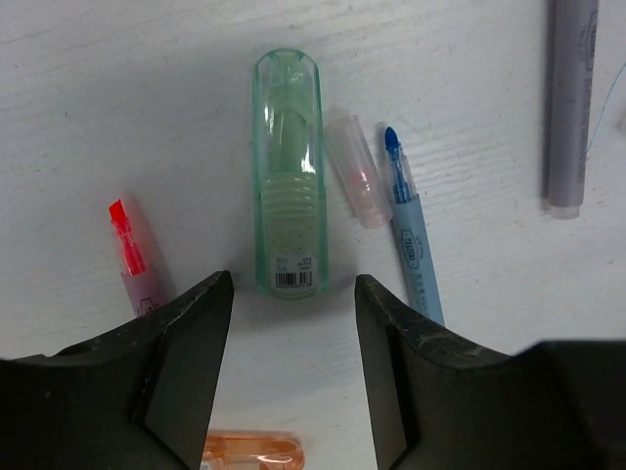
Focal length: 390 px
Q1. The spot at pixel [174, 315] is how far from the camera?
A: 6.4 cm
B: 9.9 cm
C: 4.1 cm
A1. B

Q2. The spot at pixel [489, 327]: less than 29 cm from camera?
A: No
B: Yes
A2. B

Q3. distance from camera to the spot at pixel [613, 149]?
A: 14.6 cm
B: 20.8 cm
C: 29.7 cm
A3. A

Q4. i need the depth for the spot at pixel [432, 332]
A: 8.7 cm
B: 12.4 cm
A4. A

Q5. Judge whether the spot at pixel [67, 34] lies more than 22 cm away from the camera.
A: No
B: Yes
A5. A

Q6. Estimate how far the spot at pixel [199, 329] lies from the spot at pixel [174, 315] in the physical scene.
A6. 1.3 cm.

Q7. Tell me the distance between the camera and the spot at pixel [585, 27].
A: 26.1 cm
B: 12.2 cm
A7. B

